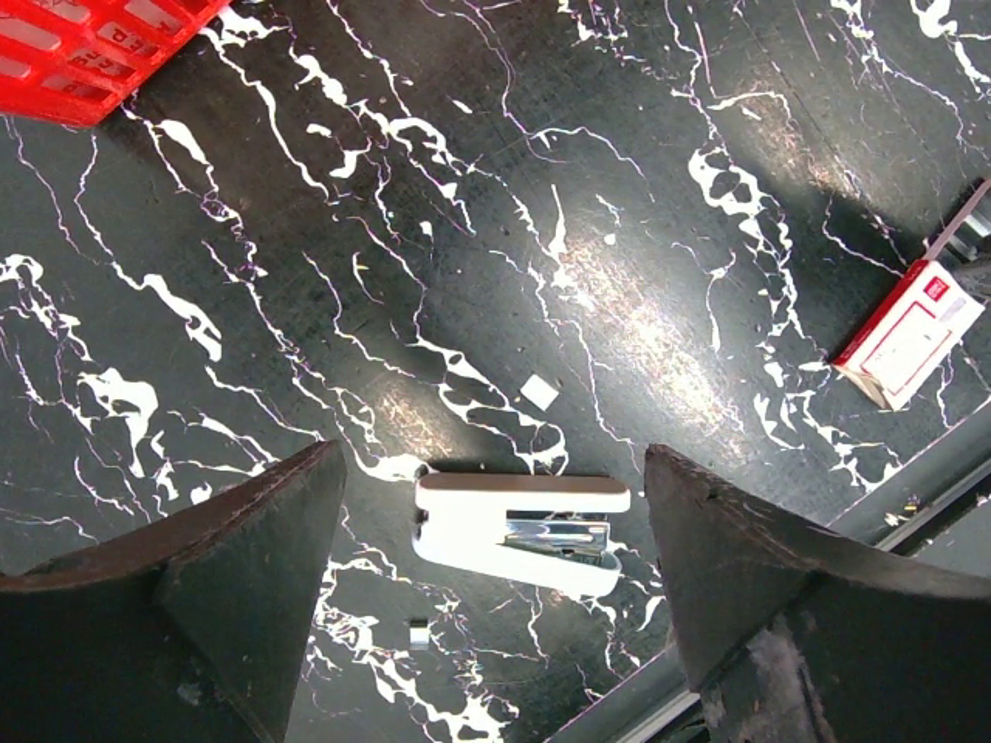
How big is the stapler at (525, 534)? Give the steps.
Actual size ≈ 9.5 cm
Edge pixels: (415, 531), (607, 537)
Size in pixels = √((607 - 415)² + (537 - 531)²) = 192 px
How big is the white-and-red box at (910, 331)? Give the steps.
Actual size ≈ 6.8 cm
Edge pixels: (863, 389), (954, 280)
Size in pixels = √((954 - 863)² + (389 - 280)²) = 142 px
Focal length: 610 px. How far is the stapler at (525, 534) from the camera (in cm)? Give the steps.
Depth = focal length · actual size / size in pixels = 610 · 9.5 / 192 = 30.2 cm
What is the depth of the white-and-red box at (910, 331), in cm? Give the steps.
Depth = focal length · actual size / size in pixels = 610 · 6.8 / 142 = 29.2 cm
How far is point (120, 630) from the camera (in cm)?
6.2
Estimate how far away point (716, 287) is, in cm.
30.5
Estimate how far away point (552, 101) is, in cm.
28.9
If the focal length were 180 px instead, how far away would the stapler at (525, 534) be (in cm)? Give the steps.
Depth = focal length · actual size / size in pixels = 180 · 9.5 / 192 = 8.9 cm
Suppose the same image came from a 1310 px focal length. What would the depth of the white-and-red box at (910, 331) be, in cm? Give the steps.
Depth = focal length · actual size / size in pixels = 1310 · 6.8 / 142 = 62.7 cm
